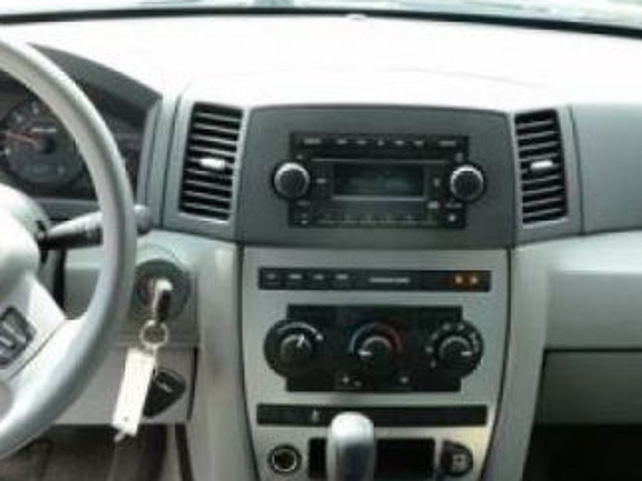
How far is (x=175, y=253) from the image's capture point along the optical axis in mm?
2186

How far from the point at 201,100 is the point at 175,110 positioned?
0.05 m

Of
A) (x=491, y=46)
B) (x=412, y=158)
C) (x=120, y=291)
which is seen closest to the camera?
(x=120, y=291)

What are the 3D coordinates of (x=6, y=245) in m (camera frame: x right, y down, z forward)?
(-0.45, 0.01, 1.75)

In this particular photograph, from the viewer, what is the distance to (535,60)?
252 cm

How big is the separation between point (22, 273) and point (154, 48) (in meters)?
0.78

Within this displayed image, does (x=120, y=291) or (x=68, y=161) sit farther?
(x=68, y=161)

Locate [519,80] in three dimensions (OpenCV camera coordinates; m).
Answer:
(0.40, -0.32, 2.36)

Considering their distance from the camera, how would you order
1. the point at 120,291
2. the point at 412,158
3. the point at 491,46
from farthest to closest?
the point at 491,46 > the point at 412,158 > the point at 120,291

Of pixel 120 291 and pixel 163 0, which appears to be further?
pixel 163 0

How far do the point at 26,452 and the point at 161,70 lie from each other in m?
1.10

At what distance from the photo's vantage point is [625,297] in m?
2.32

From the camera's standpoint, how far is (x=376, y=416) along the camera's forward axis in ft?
7.49

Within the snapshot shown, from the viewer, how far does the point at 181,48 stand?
7.98 ft

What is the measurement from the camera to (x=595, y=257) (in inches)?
91.2

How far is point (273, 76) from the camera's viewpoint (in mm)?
2271

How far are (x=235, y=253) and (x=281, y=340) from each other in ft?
0.61

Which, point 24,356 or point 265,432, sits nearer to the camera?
point 24,356

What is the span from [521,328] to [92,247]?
817 mm

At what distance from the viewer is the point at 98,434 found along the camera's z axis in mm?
2906

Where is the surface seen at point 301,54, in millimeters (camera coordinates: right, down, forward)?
(-40, -377, 2408)

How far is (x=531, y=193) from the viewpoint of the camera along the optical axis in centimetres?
226

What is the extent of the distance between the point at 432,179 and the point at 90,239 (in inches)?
25.5
